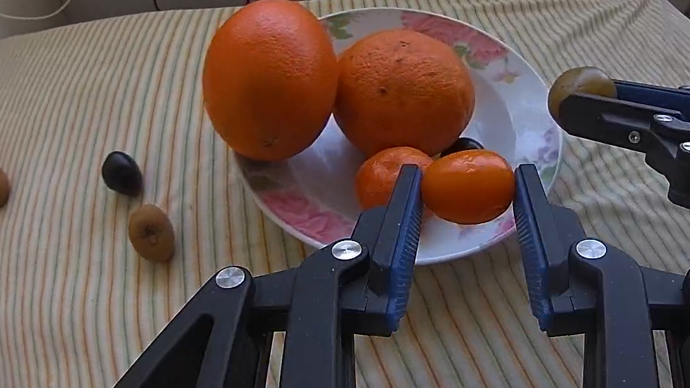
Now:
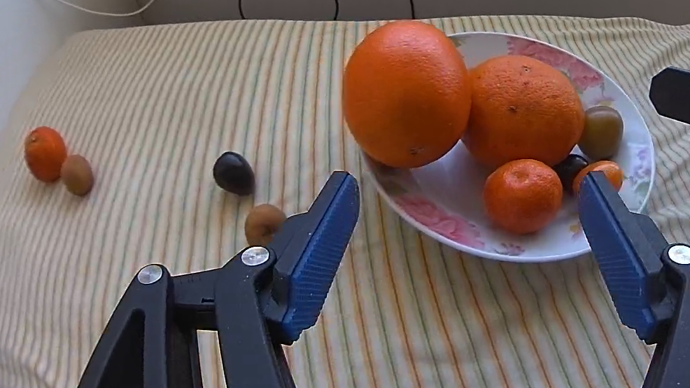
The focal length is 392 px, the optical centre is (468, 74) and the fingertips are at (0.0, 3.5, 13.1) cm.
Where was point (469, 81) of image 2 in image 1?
[338, 61]
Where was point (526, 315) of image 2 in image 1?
[414, 322]
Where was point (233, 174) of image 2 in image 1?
[121, 175]
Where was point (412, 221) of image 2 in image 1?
[275, 219]
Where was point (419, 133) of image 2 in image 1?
[270, 121]
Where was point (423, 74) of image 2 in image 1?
[270, 55]
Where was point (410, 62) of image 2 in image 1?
[258, 43]
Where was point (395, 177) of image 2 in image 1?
[266, 171]
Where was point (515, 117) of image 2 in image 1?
[385, 98]
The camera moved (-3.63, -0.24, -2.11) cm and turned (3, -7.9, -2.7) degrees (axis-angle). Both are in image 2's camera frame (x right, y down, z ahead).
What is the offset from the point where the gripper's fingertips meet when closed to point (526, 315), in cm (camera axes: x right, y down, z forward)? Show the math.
Match in image 1: (414, 322)
Lens distortion: too large to triangulate
Depth: about 16.0 cm
Right of the camera: about 2.8 cm
Down from the camera: about 11.5 cm
Offset = (right, down, depth) - fingertips = (2.8, 11.5, 16.0) - (0.0, 3.5, 13.1) = (2.8, 8.0, 2.9) cm
Between the fingers? no
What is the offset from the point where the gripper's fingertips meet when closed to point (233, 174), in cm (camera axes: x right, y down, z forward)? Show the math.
Match in image 1: (121, 175)
Lens distortion: too large to triangulate
Depth: about 18.0 cm
Right of the camera: about -12.7 cm
Down from the camera: about 5.4 cm
Offset = (right, down, depth) - fingertips = (-12.7, 5.4, 18.0) - (0.0, 3.5, 13.1) = (-12.7, 1.9, 4.9) cm
Between the fingers? no
